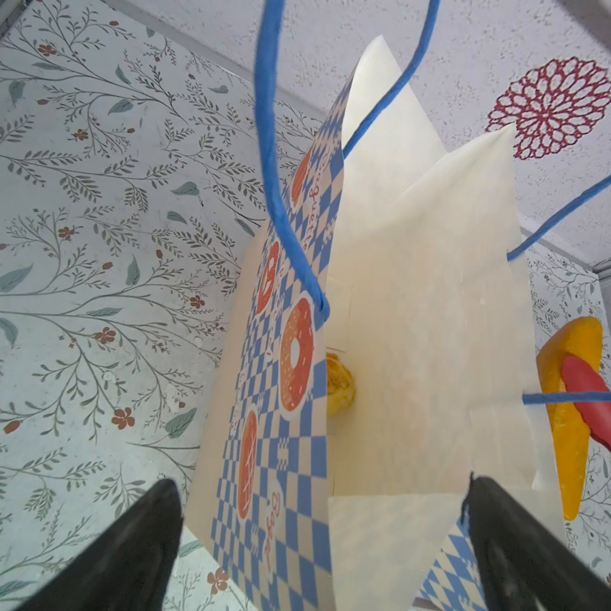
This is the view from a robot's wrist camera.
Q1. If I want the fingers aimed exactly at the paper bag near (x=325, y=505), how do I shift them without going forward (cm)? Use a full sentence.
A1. The horizontal and vertical correction to target the paper bag near (x=325, y=505) is 0.0 centimeters to the left and 1.3 centimeters down.

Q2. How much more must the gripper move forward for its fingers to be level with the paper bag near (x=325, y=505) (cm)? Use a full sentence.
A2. Moving straight along its axis, the tool tip reaches the level of the paper bag near (x=325, y=505) after 0.7 centimeters.

